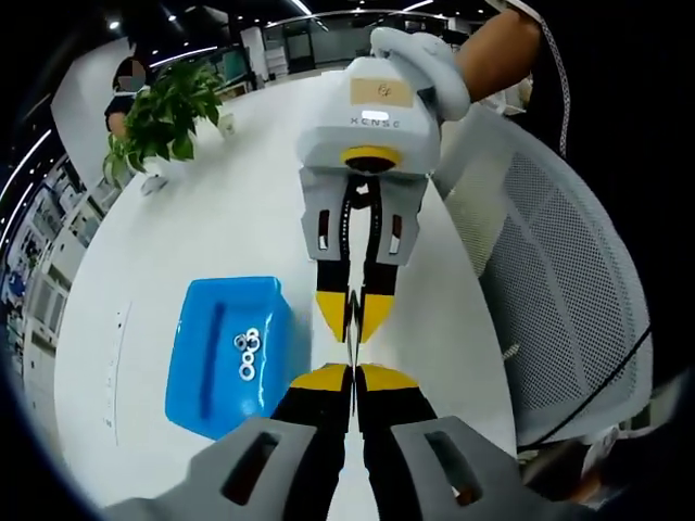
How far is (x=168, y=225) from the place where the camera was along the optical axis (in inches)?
14.75

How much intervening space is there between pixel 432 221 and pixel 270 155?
15.52 inches

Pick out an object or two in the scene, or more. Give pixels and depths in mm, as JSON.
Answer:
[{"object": "shallow blue plastic container", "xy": [201, 358], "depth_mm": 205}]

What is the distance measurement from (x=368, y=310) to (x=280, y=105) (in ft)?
3.148

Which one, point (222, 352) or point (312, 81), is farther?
point (312, 81)

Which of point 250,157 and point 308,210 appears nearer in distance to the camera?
point 308,210

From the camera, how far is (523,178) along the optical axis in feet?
0.747

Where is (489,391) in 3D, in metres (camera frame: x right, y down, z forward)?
(0.139, 0.131, 0.176)

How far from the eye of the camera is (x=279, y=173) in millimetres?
418

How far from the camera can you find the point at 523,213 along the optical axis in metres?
0.237

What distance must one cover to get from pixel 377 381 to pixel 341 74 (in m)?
0.133

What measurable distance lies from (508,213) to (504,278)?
0.094 m

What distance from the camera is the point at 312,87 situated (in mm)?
934

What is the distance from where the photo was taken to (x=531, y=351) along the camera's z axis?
20.1cm

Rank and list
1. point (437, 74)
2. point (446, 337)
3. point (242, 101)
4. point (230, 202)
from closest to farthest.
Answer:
point (437, 74) → point (446, 337) → point (230, 202) → point (242, 101)

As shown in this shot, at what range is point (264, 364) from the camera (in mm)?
167

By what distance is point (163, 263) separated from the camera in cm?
31.4

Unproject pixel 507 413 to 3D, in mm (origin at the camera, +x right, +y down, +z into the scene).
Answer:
(159, 155, 156)
